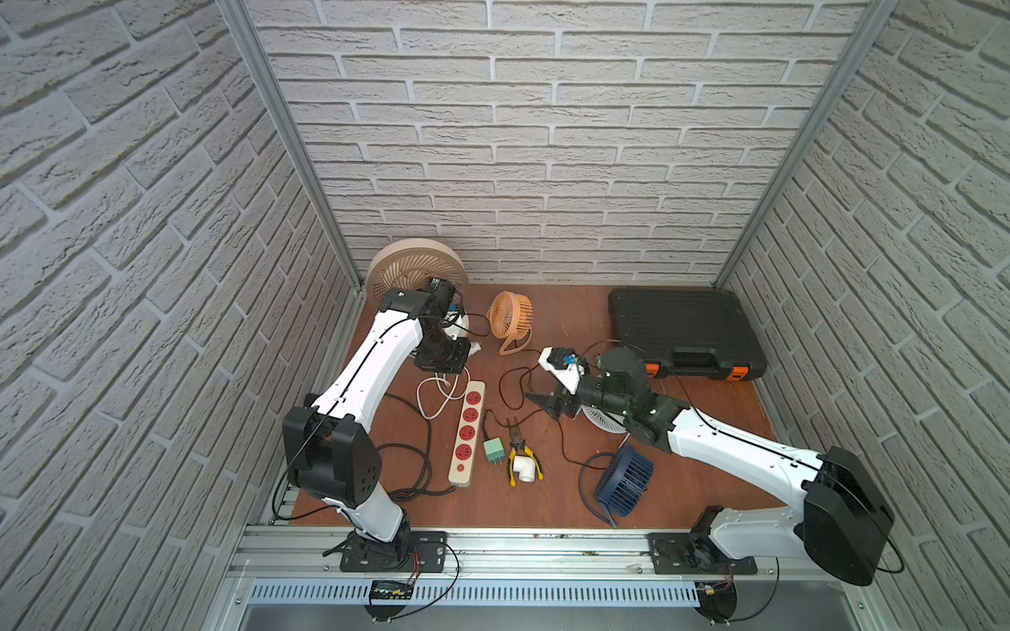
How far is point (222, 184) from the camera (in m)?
0.693
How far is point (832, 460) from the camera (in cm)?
44.8
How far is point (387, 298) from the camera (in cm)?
58.4
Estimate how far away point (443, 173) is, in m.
0.972
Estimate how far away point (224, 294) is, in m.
0.704
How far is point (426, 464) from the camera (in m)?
0.857
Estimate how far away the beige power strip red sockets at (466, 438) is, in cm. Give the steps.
True span ≈ 22.4 cm
Edges: (458, 487), (474, 390)
Apparent span = √((474 - 458)² + (487 - 390)²) = 98 px
Focal length ≈ 380 px
Depth = focal length × true span / apparent span = 380 × 22.4 / 98 = 86.9 cm
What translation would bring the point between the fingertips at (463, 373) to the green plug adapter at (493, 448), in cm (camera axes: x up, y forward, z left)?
-17.8, 5.0, -6.2
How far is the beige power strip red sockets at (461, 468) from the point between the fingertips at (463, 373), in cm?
20.9
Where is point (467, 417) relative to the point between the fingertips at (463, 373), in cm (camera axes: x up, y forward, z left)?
-11.7, 8.8, 0.3
